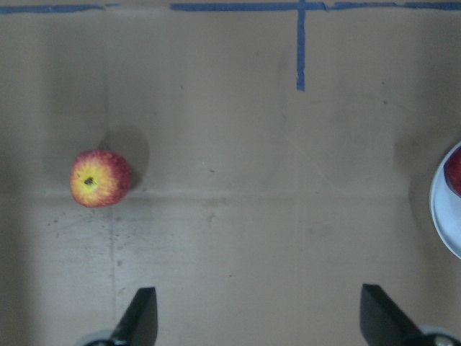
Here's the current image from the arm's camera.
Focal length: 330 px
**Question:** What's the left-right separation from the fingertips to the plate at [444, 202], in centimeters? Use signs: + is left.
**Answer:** -26

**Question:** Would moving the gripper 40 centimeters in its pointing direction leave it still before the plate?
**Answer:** No.

